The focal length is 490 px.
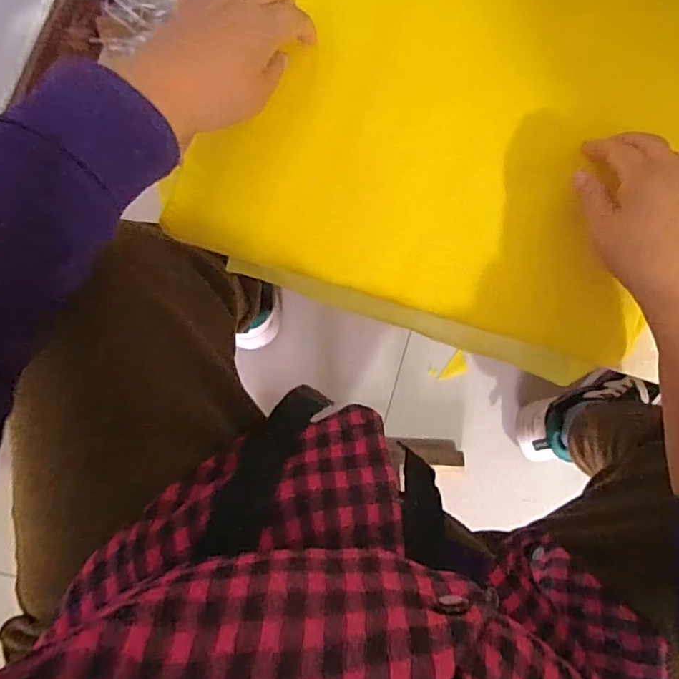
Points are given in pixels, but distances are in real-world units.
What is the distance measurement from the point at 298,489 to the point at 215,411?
0.360ft

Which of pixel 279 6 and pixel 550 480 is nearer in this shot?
pixel 279 6

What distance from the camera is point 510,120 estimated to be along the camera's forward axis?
34.4 cm

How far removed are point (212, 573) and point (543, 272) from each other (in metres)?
0.282

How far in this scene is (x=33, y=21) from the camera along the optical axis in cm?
63.3

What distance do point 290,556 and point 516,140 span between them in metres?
0.311

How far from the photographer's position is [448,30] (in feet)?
1.092

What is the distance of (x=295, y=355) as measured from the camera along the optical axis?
0.800m

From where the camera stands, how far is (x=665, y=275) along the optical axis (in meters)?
0.267

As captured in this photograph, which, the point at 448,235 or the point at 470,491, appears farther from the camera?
the point at 470,491

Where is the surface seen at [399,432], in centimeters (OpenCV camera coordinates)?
(10.0, 13.7, 80.1)

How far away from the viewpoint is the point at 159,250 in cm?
34.6

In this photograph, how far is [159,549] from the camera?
31.7 cm

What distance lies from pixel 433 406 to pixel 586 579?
44.0 centimetres

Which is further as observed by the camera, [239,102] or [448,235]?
[448,235]

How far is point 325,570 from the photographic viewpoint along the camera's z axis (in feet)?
0.794

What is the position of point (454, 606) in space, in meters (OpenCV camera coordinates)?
(0.050, 0.107, 0.220)

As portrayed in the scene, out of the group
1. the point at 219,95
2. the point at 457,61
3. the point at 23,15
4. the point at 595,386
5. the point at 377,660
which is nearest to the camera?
the point at 377,660

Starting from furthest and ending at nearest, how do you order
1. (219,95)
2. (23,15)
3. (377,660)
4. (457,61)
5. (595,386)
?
(595,386) > (23,15) > (457,61) > (219,95) > (377,660)

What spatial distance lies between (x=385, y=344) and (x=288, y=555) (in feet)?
1.784

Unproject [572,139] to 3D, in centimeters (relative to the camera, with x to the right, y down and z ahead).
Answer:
(18.5, -15.9, 34.9)

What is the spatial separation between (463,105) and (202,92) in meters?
0.189

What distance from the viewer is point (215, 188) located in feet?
1.152
